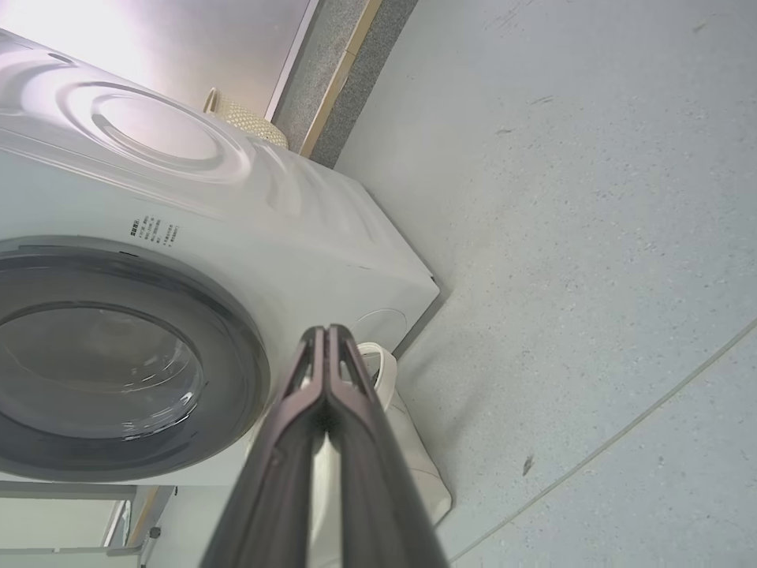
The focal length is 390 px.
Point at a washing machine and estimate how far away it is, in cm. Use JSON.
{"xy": [93, 253], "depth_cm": 41.5}
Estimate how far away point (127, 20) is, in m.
1.104
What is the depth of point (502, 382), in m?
0.540
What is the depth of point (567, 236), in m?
0.511
